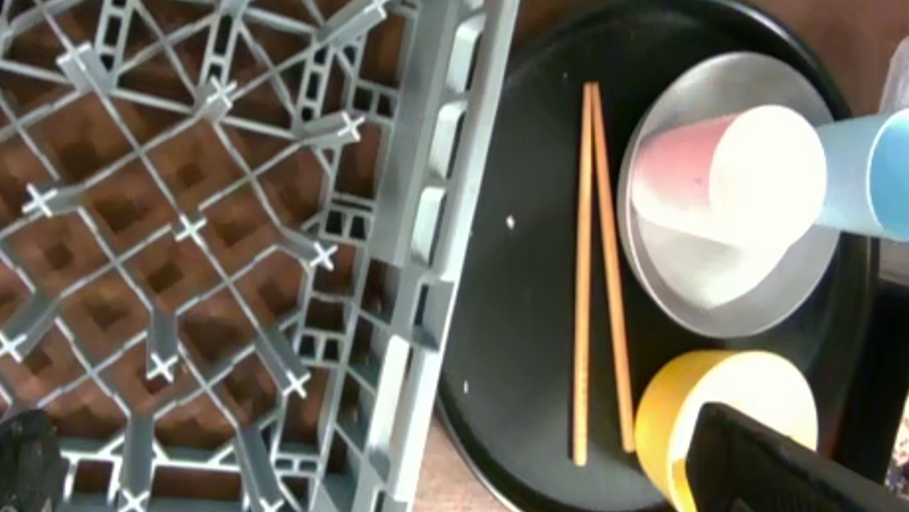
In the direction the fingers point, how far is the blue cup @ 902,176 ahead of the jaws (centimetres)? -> Around 28.2 cm forward.
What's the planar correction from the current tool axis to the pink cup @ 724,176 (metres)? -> The sideways and vertical offset from the gripper's axis to the pink cup @ 724,176 is 0.193 m to the right and 0.065 m down.
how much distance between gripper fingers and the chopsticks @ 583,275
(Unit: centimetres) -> 33.0 cm, roughly.
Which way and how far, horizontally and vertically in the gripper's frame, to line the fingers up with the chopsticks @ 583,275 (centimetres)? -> The alignment correction needed for the chopsticks @ 583,275 in the gripper's frame is 12.8 cm to the right and 13.7 cm down.
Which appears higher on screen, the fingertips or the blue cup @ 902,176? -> The blue cup @ 902,176 is higher in the photo.
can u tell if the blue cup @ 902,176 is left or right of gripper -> Confirmed: right.
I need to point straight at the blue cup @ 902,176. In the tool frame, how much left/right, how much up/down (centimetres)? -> The in-plane displacement from the gripper axis to the blue cup @ 902,176 amounts to 31.4 cm to the right and 7.4 cm down.
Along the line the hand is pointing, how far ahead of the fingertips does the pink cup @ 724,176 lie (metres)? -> The pink cup @ 724,176 is 0.260 m ahead.
